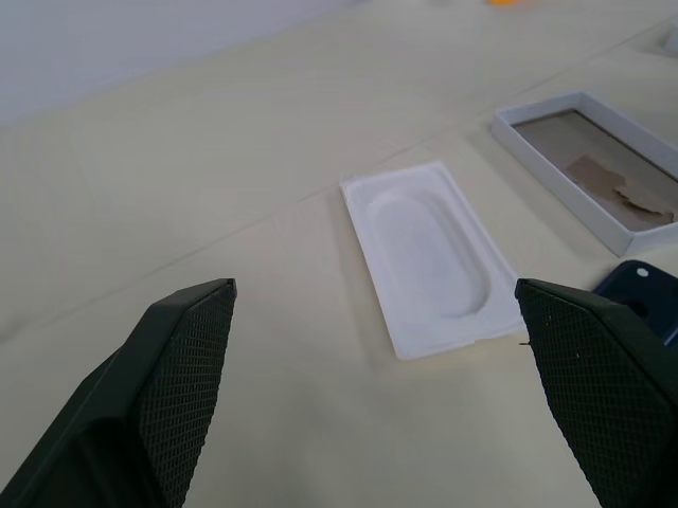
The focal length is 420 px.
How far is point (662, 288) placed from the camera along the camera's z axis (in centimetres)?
23.3

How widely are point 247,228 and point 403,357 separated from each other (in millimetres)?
152

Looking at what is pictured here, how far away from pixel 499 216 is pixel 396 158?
101 millimetres

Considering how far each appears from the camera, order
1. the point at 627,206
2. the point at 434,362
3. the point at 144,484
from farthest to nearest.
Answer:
the point at 627,206
the point at 434,362
the point at 144,484

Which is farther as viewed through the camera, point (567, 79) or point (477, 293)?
point (567, 79)

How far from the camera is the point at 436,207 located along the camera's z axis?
298 millimetres

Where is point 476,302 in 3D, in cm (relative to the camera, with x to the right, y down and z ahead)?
(7.9, 2.7, 24.0)

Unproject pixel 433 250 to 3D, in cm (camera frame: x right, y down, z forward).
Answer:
(6.1, -0.3, 27.0)

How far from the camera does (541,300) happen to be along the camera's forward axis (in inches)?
3.59

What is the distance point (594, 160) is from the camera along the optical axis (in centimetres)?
31.5

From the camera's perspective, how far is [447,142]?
35.2cm

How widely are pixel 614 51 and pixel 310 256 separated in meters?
0.41

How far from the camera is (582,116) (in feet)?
1.16

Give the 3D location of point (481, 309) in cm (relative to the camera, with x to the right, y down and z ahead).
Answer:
(8.1, 3.1, 23.6)

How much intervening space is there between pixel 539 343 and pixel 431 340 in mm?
135

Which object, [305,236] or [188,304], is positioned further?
[305,236]

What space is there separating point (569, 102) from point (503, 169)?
11.6 centimetres

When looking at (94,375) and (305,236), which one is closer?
(94,375)

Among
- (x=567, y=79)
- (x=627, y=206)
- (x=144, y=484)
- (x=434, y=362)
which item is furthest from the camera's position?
(x=567, y=79)

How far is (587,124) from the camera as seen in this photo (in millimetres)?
347

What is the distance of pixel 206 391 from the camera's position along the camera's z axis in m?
0.08

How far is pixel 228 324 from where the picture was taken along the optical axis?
0.10 meters

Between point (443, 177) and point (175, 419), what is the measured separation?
28.9 centimetres
